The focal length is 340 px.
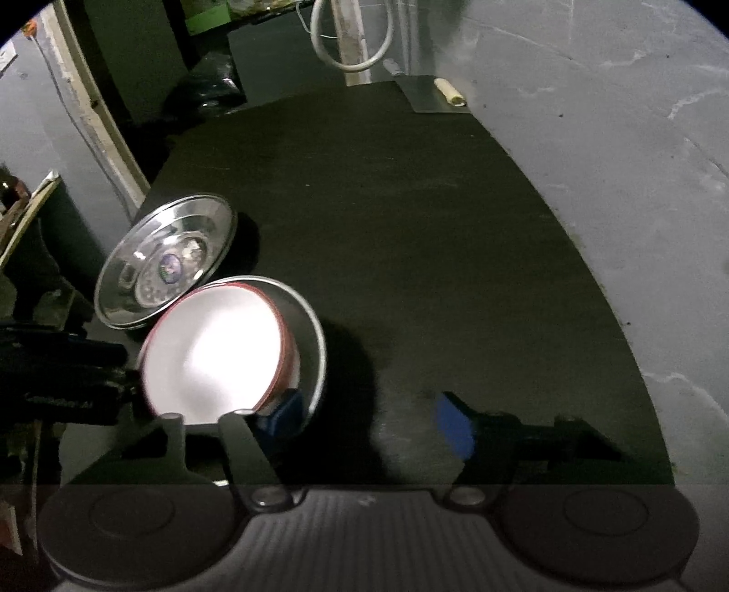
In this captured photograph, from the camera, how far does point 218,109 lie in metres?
1.38

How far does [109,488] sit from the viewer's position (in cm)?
4.5

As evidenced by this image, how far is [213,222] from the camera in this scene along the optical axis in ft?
0.94

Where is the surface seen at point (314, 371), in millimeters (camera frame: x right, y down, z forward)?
(-27, 28, 163)

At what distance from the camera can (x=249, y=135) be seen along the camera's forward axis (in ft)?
1.45

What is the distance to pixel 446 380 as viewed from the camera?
0.667 feet

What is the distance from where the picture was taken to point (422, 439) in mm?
185

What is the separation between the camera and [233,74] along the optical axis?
4.397 feet

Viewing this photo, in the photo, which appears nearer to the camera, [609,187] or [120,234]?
[609,187]

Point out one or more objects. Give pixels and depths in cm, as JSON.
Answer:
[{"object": "steel bowl", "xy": [315, 337], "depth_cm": 17.2}, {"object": "white bowl", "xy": [213, 350], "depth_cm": 16.8}]

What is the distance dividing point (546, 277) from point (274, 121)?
455mm

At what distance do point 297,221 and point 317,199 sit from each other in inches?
1.35

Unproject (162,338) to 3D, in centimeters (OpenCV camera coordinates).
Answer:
(-12.1, 1.4, 17.0)

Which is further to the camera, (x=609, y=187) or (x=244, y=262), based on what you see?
(x=244, y=262)

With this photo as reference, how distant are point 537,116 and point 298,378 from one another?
0.31m

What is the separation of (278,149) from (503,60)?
30.3 cm

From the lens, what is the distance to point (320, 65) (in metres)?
0.94

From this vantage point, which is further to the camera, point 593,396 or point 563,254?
point 563,254
